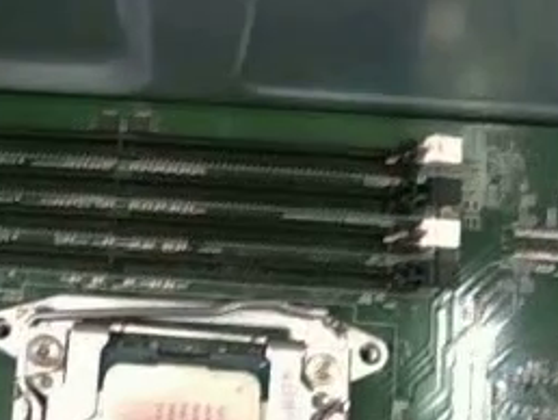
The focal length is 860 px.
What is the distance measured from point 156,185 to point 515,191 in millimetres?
95

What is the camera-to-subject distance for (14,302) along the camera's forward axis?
215 millimetres

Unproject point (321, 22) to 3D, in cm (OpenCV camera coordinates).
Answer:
(0.8, -3.9, 18.9)

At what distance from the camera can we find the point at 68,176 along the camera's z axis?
221 millimetres

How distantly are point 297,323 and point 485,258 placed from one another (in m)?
0.053

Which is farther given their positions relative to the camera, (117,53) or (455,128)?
(455,128)

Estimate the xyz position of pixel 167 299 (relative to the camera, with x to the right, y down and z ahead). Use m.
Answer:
(-0.029, 0.023, 0.219)

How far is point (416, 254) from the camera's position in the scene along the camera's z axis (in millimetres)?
224

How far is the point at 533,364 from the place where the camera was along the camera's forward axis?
0.231 m

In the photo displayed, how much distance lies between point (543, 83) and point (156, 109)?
9.6 cm

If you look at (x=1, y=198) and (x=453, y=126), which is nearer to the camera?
(x=1, y=198)

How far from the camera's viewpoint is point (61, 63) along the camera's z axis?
0.710ft

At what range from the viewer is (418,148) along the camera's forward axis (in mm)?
224

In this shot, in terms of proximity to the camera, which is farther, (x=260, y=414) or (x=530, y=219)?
(x=530, y=219)

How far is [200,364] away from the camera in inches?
8.34

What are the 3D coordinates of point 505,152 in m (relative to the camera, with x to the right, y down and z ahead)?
(0.059, -0.015, 0.241)

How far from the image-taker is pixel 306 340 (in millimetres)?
219

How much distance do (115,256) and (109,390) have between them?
35 mm

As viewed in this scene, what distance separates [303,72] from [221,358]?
0.073 m

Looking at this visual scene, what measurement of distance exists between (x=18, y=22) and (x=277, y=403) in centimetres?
11.0

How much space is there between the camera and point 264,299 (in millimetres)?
223
